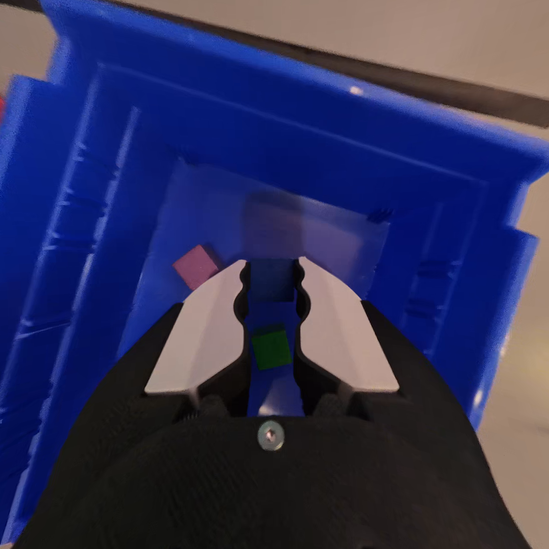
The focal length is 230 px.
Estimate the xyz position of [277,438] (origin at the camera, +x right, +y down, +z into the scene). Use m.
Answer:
(0.001, 0.036, 0.051)

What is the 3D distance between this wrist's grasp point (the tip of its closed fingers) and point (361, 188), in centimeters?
7.8

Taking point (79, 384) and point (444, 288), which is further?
point (79, 384)

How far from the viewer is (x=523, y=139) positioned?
3.49 inches

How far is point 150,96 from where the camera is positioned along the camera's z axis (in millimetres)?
127

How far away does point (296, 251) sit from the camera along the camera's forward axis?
7.46 inches

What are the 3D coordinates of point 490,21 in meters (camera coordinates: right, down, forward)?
(0.177, -0.208, 0.189)

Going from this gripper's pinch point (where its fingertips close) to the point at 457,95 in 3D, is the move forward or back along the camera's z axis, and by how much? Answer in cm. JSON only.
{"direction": "forward", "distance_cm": 4.5}

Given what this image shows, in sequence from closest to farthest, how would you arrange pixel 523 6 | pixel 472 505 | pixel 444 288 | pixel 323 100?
1. pixel 472 505
2. pixel 323 100
3. pixel 444 288
4. pixel 523 6

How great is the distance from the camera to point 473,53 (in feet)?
0.622

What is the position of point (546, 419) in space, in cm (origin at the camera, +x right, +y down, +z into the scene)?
(22.6, 12.1, 19.1)

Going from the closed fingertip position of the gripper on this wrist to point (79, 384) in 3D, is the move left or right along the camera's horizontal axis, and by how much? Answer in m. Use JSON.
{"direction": "left", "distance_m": 0.135}

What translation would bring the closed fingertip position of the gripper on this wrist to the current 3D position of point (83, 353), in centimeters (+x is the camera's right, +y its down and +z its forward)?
(-12.9, 6.0, 1.1)

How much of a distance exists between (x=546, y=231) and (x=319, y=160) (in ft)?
0.683

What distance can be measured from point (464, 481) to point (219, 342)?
0.067 meters

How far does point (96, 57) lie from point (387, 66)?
8.14 inches

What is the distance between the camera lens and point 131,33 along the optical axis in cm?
9.3

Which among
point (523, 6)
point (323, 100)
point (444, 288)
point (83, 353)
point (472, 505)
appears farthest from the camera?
point (523, 6)

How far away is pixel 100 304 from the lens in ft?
0.519

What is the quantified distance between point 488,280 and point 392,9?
23.9cm

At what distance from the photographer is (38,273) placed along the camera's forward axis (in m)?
0.115

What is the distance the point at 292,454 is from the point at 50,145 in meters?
0.152

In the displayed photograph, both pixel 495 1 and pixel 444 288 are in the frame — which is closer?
pixel 444 288

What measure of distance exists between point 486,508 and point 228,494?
48 mm

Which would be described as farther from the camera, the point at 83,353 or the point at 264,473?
the point at 83,353

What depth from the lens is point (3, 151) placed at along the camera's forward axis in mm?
90

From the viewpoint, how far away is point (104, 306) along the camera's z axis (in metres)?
0.162
